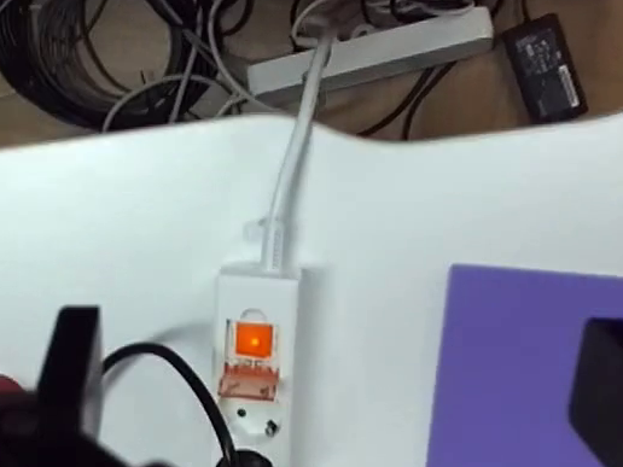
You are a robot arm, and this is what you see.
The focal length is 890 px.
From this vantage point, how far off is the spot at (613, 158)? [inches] The camera is 21in from the spot at (613, 158).
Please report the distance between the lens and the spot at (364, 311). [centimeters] Roughly 55cm.
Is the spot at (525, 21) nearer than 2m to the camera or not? yes
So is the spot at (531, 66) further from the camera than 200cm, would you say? no
